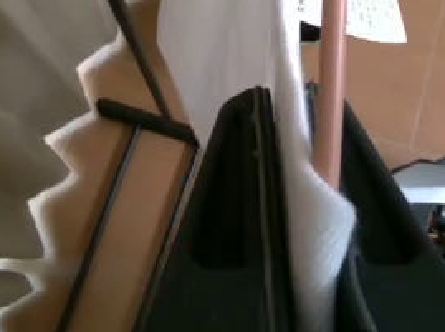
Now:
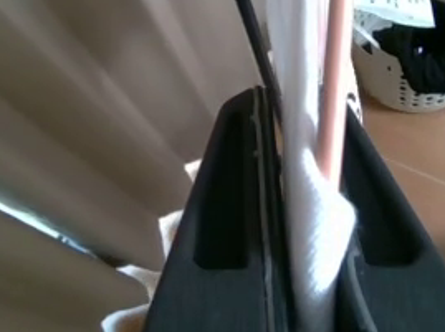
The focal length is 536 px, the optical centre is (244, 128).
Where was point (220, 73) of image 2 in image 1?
[69, 35]
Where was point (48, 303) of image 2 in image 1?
out of view
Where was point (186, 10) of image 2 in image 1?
out of view
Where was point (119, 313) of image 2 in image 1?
[1, 310]
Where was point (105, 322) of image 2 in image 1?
out of view
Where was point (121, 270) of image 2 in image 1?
out of view
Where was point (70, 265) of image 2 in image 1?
out of view
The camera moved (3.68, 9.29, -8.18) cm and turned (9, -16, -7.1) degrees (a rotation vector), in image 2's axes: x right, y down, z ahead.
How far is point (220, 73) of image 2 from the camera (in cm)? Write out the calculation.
In image 1: (69, 35)
Lens distortion: small
Corrected for the turn = (69, 35) rotated by (-9, 16, 7.1) degrees = (233, 112)
Disparity in y = 112 - 73 = 39 px
Pixels from centre = 112 - 128 = -16 px
Depth = (focal length * move down - pixels from centre * move ahead) / disparity = (536 * 9.29 - (-16) * (-8.18)) / 39 = (4979.44 - 130.88) / 39 = 4848.56 / 39 = 124.3 cm
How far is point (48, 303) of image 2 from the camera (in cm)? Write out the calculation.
In image 1: out of view, so can't triangulate
Estimated depth ~ 103.9 cm
